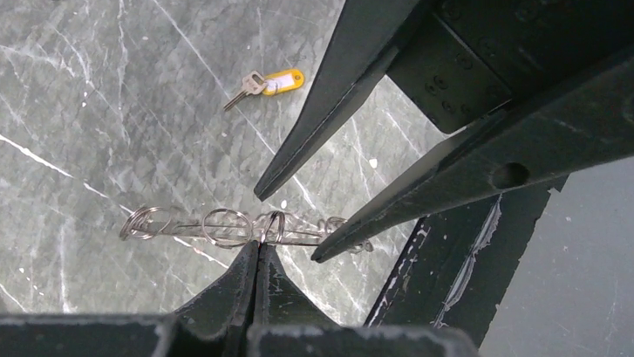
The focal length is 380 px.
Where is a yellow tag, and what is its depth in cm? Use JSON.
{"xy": [284, 81], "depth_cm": 39.8}
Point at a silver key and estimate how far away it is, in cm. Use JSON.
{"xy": [254, 81], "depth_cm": 39.5}
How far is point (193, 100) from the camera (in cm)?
39.1
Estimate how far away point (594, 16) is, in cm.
8.4
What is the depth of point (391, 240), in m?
0.40
